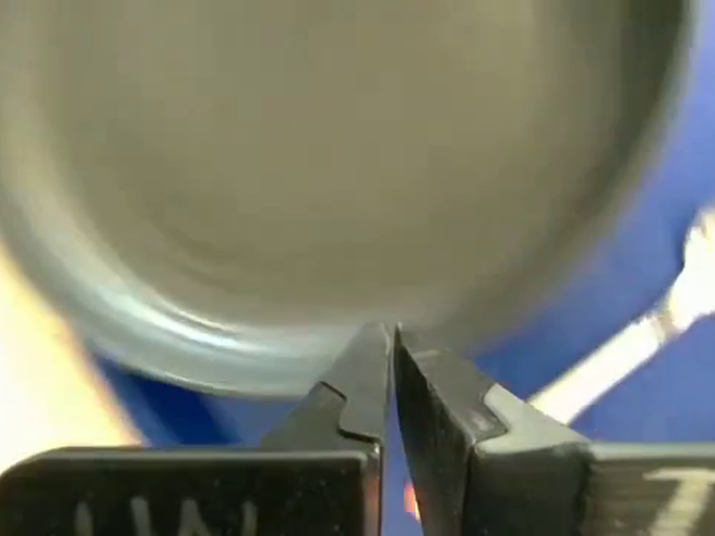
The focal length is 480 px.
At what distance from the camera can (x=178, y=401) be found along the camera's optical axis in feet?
0.69

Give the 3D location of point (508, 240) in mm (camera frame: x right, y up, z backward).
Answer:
(57, 10, -181)

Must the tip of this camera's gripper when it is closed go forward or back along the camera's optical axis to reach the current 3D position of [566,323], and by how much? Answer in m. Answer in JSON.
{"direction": "forward", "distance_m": 0.061}

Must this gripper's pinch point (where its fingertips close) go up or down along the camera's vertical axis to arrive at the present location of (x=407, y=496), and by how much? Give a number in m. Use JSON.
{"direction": "down", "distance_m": 0.071}

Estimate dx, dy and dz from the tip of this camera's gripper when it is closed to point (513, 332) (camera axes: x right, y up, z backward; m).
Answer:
(0.047, -0.006, -0.067)

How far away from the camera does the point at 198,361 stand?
19.4 cm

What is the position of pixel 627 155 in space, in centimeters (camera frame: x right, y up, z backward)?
(9.6, 4.0, -17.0)

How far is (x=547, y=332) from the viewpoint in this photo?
0.566 ft

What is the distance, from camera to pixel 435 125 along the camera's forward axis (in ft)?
0.62

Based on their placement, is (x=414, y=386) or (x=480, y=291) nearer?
(x=414, y=386)

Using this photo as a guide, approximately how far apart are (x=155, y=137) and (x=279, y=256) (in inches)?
3.15

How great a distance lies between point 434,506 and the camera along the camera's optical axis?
0.248 feet

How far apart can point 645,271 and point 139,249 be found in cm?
20.2

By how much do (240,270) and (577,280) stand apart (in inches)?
5.24

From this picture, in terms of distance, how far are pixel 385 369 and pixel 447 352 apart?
15 mm

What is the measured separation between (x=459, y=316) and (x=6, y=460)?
228 mm

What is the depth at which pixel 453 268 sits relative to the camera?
0.611 ft

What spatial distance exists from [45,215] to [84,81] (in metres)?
0.06

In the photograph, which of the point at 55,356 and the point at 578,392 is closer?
the point at 578,392

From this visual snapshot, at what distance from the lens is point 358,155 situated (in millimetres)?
196

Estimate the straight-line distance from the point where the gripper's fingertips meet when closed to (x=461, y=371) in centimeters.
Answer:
3.1

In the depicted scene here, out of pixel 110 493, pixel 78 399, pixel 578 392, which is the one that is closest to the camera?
pixel 110 493

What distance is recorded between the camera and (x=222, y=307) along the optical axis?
205 millimetres

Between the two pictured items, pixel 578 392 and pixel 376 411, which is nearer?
pixel 376 411

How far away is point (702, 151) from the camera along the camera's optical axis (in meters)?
0.16

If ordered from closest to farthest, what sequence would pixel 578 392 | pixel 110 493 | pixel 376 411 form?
pixel 110 493 → pixel 376 411 → pixel 578 392

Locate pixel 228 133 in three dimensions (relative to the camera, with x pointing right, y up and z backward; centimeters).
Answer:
(-5.6, 5.9, -20.9)
